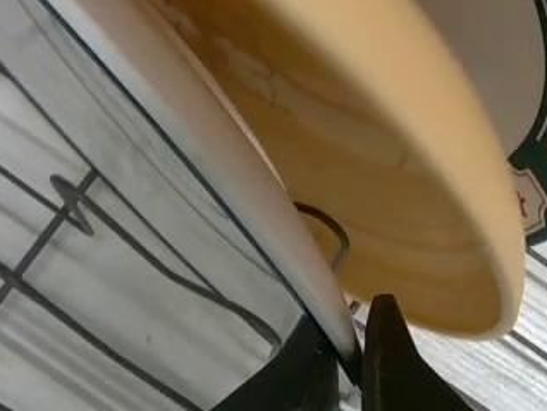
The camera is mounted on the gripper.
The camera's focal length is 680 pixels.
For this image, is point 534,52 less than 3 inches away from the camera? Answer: No
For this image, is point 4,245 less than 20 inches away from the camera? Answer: Yes
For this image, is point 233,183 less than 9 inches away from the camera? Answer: Yes
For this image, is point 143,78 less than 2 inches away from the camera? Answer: No
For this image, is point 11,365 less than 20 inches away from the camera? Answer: Yes
